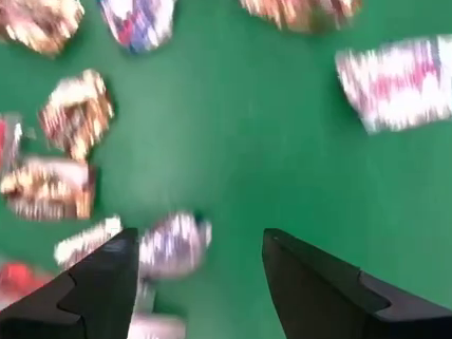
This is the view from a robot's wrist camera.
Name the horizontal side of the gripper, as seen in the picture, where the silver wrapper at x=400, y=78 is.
Right.
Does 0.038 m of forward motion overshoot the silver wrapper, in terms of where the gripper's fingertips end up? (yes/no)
No.
